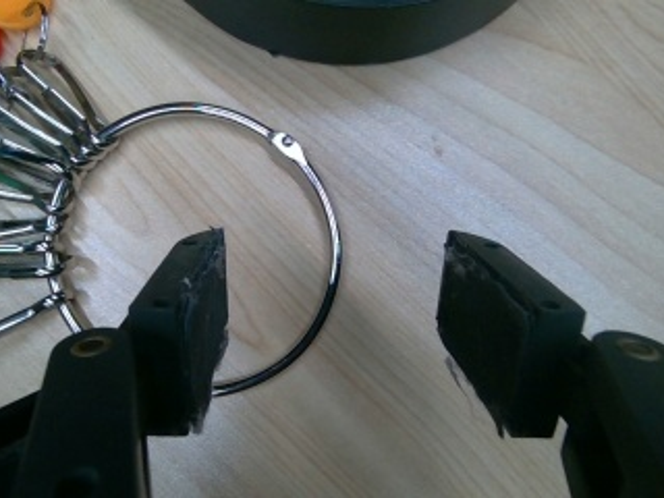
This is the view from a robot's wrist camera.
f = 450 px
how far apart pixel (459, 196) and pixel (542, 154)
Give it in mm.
30 mm
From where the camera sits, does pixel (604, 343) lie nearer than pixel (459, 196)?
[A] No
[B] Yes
[B] Yes
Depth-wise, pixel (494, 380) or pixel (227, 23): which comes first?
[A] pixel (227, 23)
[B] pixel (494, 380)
[B] pixel (494, 380)
